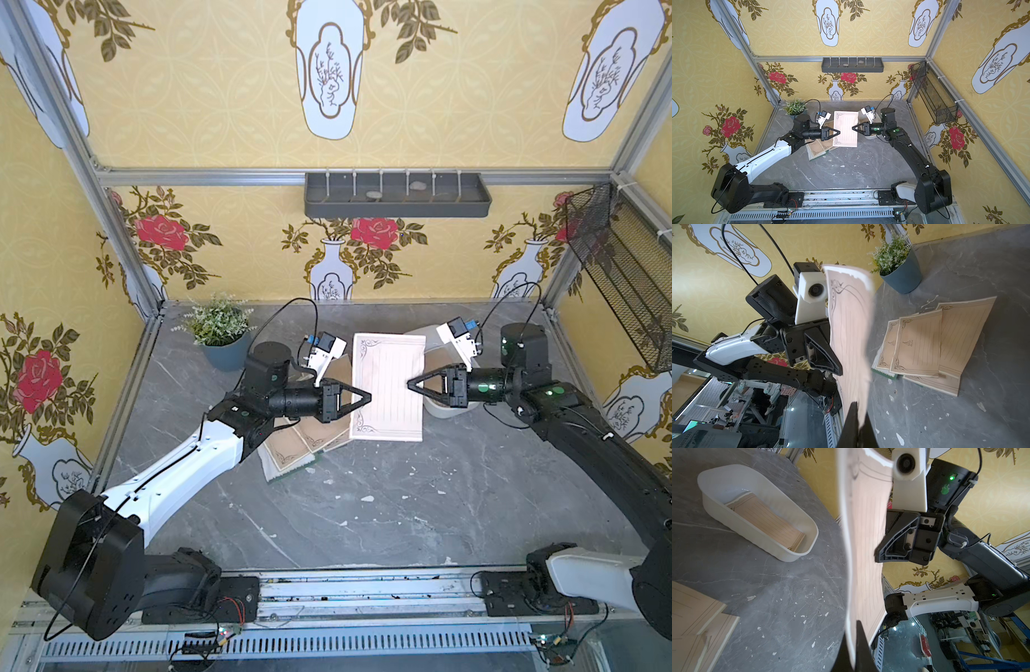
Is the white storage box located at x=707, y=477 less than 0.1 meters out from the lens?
No
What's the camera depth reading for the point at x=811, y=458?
0.637 meters
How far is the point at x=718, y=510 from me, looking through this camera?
0.248 meters
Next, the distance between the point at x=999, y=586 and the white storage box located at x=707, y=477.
0.677 meters
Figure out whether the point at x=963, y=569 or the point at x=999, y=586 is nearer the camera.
The point at x=999, y=586
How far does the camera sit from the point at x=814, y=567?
0.414 meters
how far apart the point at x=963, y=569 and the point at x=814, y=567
0.719 meters
